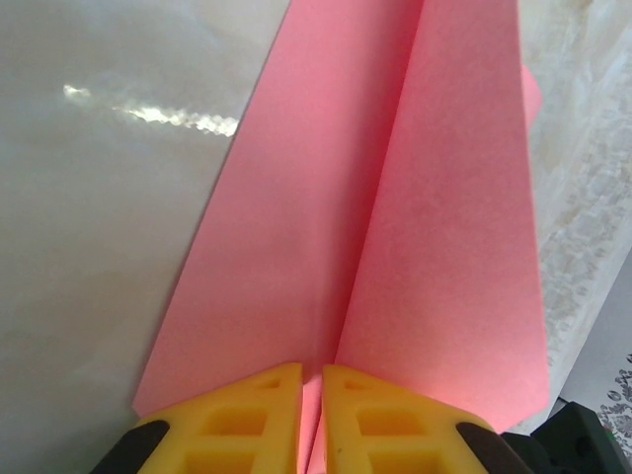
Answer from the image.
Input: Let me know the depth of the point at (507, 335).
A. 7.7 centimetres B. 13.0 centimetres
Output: A
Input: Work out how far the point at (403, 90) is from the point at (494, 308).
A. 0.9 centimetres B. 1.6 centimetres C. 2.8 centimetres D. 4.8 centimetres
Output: D
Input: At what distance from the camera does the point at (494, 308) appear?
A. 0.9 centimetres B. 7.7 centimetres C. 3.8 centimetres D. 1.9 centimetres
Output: B
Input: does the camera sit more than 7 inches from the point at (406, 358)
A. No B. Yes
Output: A
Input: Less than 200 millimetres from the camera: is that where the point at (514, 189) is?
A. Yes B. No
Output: A
